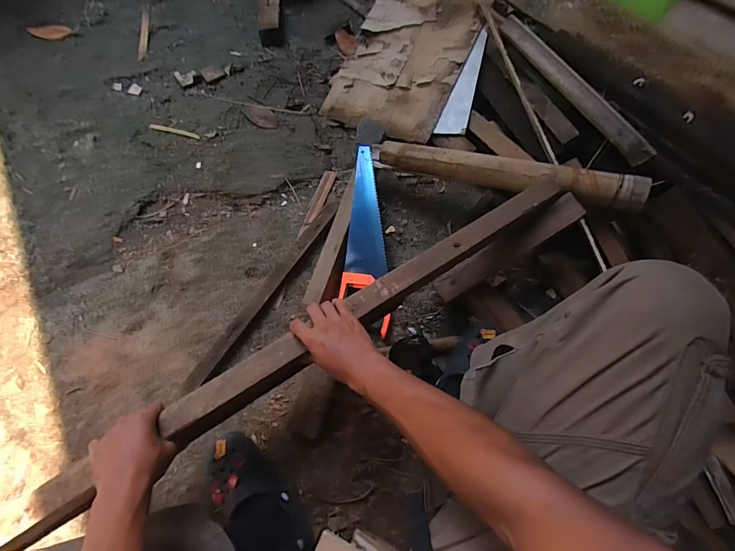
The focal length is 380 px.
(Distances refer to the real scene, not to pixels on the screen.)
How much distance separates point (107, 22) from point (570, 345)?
1609 millimetres

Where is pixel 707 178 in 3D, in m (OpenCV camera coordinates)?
(0.642, -0.183, 0.727)

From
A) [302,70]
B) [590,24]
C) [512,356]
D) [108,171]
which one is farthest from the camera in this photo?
[302,70]

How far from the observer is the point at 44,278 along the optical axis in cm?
86.4

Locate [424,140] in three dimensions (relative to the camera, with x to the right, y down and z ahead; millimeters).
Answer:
(146, -348, 992)

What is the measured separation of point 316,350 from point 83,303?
0.641 metres

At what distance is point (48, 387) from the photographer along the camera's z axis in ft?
2.529

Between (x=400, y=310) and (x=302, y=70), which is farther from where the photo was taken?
(x=302, y=70)

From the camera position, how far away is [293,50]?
3.890ft

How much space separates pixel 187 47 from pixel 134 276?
2.527 ft

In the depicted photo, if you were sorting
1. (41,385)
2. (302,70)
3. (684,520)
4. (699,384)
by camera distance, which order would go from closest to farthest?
(699,384) < (684,520) < (41,385) < (302,70)

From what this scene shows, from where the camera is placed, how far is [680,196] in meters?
0.771

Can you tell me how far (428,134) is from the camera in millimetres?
991

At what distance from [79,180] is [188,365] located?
1.938ft

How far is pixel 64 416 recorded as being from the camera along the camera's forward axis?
74.5 cm

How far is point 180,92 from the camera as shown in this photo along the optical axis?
1.111m

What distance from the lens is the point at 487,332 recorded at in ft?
2.437

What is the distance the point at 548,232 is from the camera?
0.743m

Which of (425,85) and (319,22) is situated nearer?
(425,85)

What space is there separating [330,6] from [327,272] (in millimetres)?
1003

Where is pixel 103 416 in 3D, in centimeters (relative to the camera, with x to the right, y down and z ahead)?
(-51.3, 27.4, 74.8)

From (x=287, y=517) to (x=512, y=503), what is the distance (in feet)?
1.585
